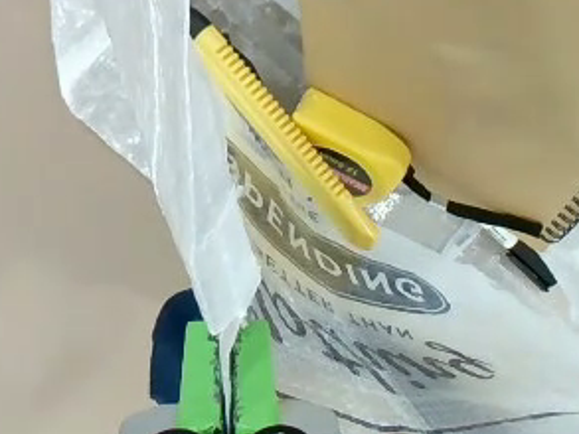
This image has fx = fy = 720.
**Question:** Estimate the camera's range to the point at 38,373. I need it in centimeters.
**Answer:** 36.7 cm.

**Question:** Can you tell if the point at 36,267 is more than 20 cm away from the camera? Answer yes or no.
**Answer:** yes

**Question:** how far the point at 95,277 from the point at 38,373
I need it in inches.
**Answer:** 2.6 in or so.

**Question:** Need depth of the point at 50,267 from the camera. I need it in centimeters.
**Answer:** Maybe 35.3 cm.

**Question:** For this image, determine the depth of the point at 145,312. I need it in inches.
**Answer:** Maybe 14.8 in.

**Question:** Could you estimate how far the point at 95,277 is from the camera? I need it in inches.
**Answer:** 14.2 in.

